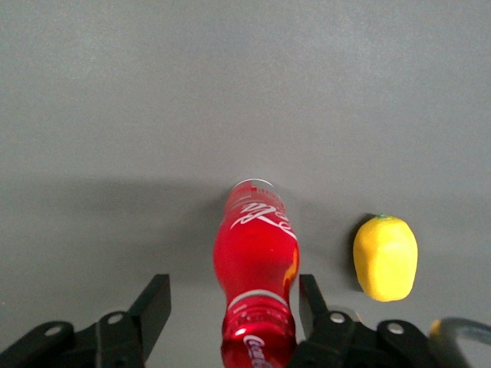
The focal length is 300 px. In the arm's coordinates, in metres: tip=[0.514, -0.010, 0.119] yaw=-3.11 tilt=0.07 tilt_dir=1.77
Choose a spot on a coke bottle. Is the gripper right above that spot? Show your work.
Coke bottle: at (256, 261)
Where the gripper would land: (230, 285)
Error right in the image ≈ 0.014 m
Error up in the image ≈ 0.018 m
Image right, in the arm's axes = (cos(yaw), sin(yaw)) = (cos(-3.11), sin(-3.11)) = (-1.000, -0.032)
Image up, in the arm's axes = (-sin(yaw), cos(yaw)) = (0.032, -1.000)
Move = error right · image right + error up · image up = 0.014 · (-1.000, -0.032) + 0.018 · (0.032, -1.000) = (-0.013, -0.018) m
Target = tip + move = (0.514, -0.010) + (-0.013, -0.018) = (0.501, -0.028) m
Length of the move = √((-0.013)² + (-0.018)²) = 0.022 m
Lined up (within 0.02 m)? 0.022 ≥ 0.02, so no
